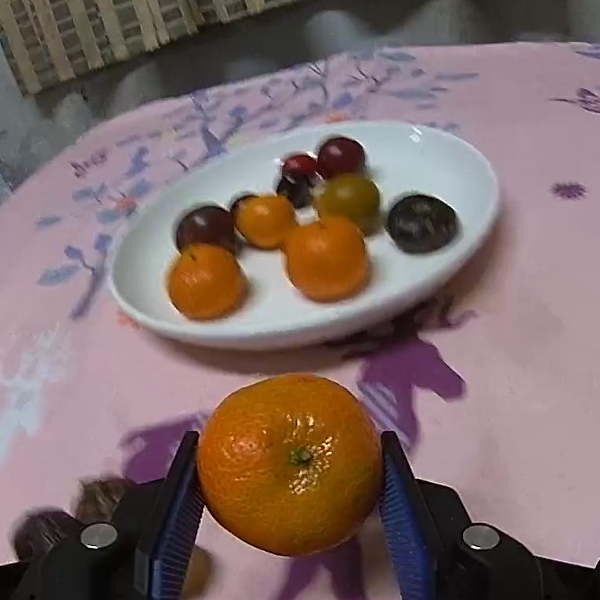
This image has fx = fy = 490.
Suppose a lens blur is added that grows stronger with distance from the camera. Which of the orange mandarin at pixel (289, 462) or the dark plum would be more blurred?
the dark plum

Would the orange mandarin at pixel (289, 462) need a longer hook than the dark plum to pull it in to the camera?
no

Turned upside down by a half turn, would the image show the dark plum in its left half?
no

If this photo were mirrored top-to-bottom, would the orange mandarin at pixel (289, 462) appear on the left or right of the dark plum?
right

